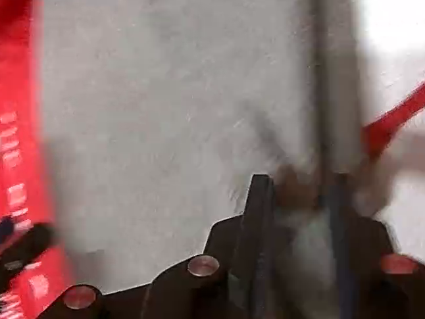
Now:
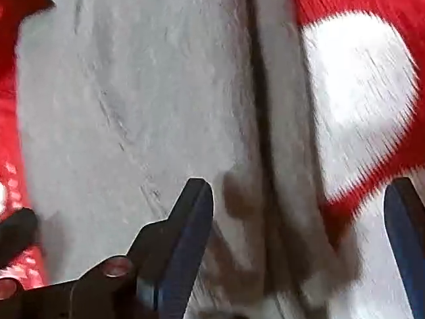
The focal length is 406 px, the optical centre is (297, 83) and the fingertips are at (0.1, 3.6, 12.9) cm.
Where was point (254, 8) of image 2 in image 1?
out of view
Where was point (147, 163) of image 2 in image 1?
[201, 103]
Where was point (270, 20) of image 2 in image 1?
out of view
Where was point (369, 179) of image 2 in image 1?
[407, 106]
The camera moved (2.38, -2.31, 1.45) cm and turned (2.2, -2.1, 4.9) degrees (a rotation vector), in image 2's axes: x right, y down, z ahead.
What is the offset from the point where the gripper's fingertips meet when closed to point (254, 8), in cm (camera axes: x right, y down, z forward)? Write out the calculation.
Match in image 1: out of view, so can't triangulate
Estimated depth ≈ 15.4 cm
Right of the camera = (x − centre x) × depth / focal length = (254 − 297) × 15.4 / 406 = -1.6 cm
Down from the camera = (y − centre y) × depth / focal length = (8 − 83) × 15.4 / 406 = -2.8 cm
Offset = (right, down, depth) − fingertips = (-1.6, -2.8, 15.4) − (0.1, 3.6, 12.9) = (-1.7, -6.4, 2.5) cm
Between the fingers? no
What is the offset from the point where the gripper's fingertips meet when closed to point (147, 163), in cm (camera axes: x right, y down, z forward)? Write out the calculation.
Match in image 1: (201, 103)
Lens distortion: too large to triangulate
Estimated depth ≈ 16.0 cm
Right of the camera ≈ -6.3 cm
Down from the camera ≈ 3.3 cm
Offset = (right, down, depth) − fingertips = (-6.3, 3.3, 16.0) − (0.1, 3.6, 12.9) = (-6.4, -0.3, 3.1) cm
Between the fingers? no
